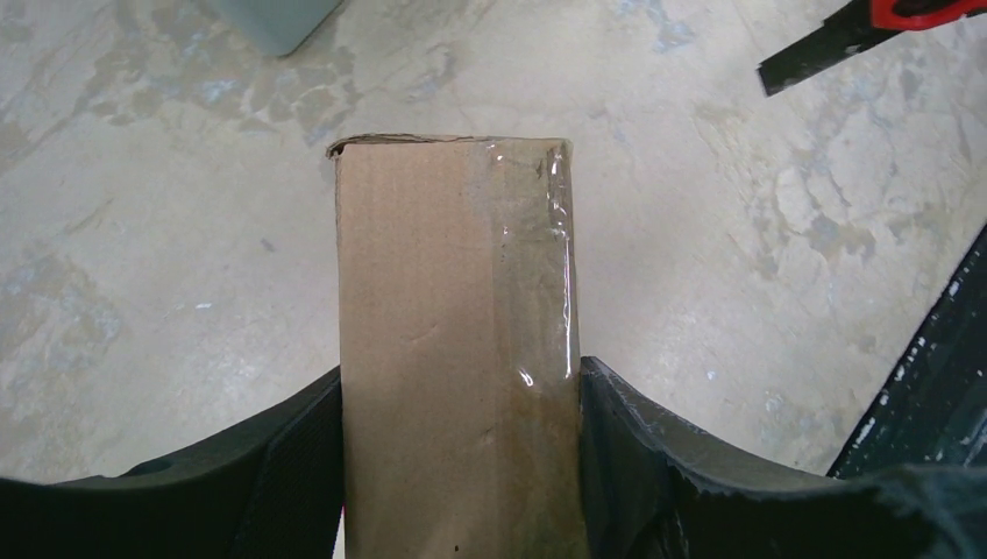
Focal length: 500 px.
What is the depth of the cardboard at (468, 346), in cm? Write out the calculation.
True size ≈ 5.8 cm
Opposite edges: (341, 351), (576, 342)
Apparent size = √((576 − 341)² + (351 − 342)²) = 235 px
Distance from the camera = focal length × true size ÷ apparent size = 500 × 5.8 ÷ 235 = 12.3 cm
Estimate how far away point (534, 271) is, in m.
0.125
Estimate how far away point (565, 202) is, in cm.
12.9
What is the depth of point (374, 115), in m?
0.322
